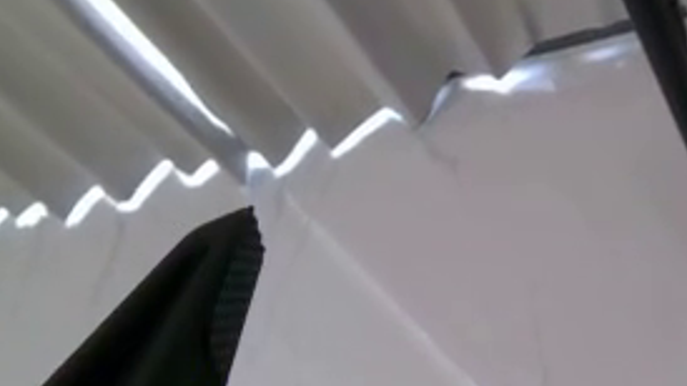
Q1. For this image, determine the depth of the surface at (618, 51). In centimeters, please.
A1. Approx. 129.8 centimeters

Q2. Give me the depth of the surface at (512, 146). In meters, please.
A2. Approx. 1.294 meters

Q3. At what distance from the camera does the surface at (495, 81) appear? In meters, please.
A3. Approx. 1.409 meters

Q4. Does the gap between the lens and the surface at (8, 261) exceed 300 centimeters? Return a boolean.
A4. False

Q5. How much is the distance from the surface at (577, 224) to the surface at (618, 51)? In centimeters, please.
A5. Approx. 35.7 centimeters

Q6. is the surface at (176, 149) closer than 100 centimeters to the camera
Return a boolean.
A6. False

